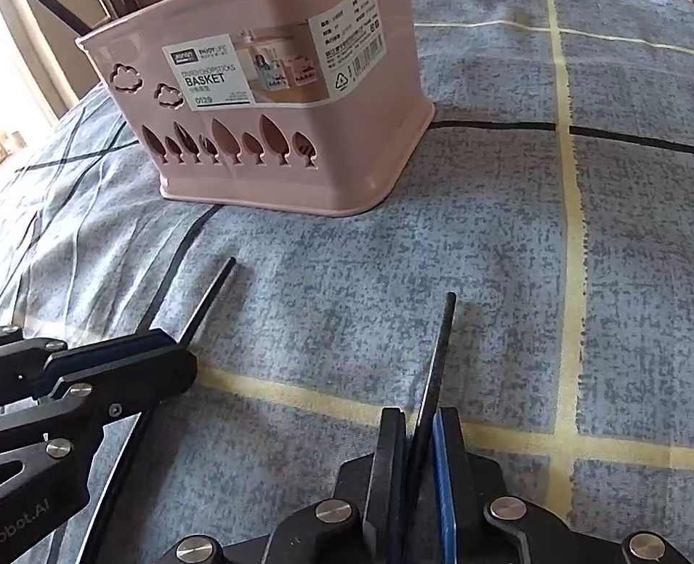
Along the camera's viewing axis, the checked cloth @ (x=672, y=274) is 13cm out.
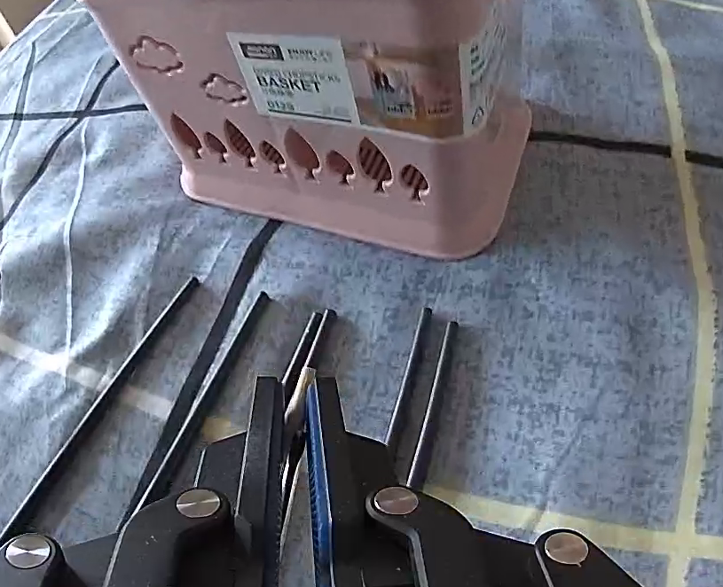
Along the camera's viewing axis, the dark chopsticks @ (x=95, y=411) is 18cm out.
